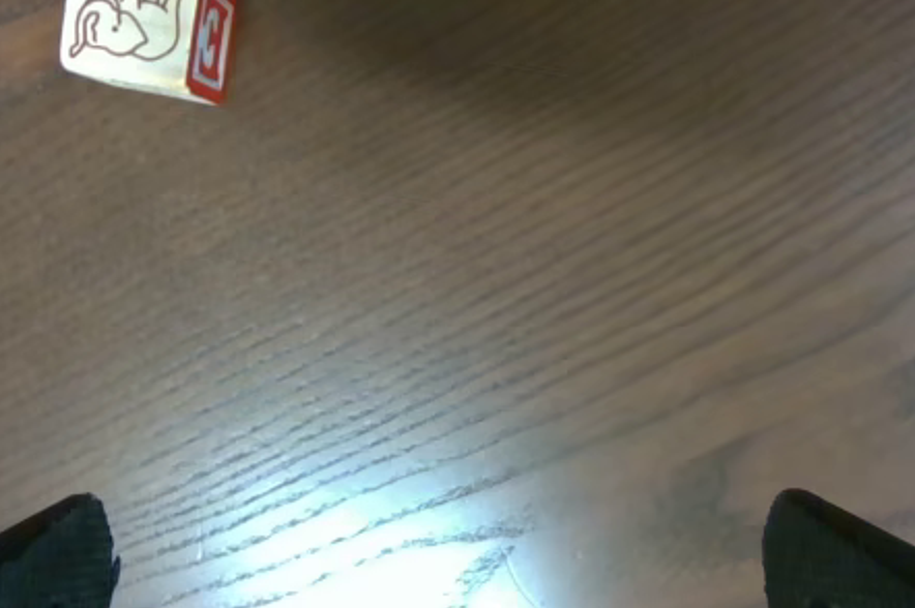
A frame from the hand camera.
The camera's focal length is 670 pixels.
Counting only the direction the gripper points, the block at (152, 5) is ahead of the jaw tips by 9.6 cm.
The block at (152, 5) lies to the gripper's left.
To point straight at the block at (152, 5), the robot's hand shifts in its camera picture up.
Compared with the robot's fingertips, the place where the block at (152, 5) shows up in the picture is higher.
